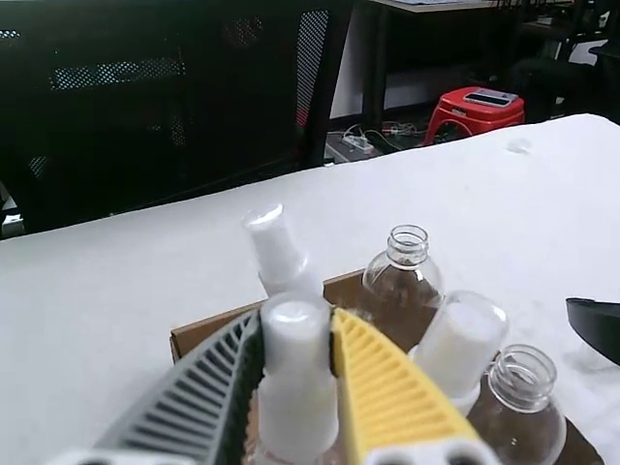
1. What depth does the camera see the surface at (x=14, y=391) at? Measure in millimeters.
Around 281mm
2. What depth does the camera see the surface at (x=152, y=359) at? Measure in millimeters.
Around 298mm
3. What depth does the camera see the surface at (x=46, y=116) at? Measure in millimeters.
Around 475mm
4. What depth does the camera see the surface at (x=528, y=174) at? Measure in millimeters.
Around 471mm
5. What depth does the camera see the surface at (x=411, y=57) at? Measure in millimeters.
Around 2048mm
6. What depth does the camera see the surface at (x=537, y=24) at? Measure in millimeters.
Around 1675mm
